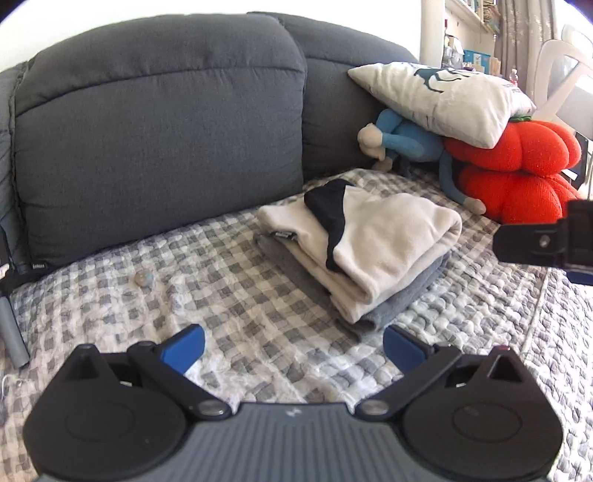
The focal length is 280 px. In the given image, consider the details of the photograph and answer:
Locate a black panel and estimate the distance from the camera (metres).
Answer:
(330,219), 0.343 metres

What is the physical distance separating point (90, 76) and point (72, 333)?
0.40 metres

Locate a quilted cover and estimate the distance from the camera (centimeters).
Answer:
[222, 297], 31.9 centimeters

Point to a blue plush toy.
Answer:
(404,141)

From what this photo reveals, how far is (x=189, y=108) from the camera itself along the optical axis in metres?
0.36

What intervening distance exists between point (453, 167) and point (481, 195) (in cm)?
13.9

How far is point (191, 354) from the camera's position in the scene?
115 millimetres

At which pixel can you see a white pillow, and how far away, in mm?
[441,96], 421 mm

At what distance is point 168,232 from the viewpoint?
426 mm

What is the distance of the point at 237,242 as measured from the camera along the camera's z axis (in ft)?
1.31

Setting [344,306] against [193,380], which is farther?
[344,306]

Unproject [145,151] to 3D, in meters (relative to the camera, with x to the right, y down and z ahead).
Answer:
(-0.215, -0.160, 0.342)

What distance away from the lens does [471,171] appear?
20.19 inches

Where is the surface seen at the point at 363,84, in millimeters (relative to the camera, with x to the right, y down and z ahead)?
(167, -414, 539)

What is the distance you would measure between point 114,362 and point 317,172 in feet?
1.93

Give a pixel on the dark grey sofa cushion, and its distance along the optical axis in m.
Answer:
(158,141), 0.349 m

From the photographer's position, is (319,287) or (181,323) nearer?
(181,323)

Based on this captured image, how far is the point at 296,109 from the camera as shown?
47.4 centimetres

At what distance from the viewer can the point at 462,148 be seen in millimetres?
488

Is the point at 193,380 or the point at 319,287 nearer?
the point at 193,380

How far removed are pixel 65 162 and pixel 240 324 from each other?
0.35 meters

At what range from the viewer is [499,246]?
4.34 inches
